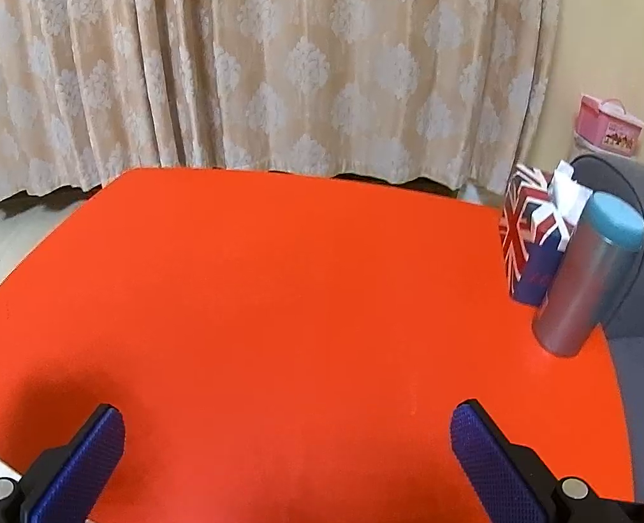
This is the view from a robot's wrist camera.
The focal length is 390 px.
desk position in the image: (285, 330)
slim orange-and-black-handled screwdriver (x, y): Can't see any slim orange-and-black-handled screwdriver.
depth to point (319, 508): 23.3 cm.
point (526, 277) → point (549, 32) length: 106.9 cm.
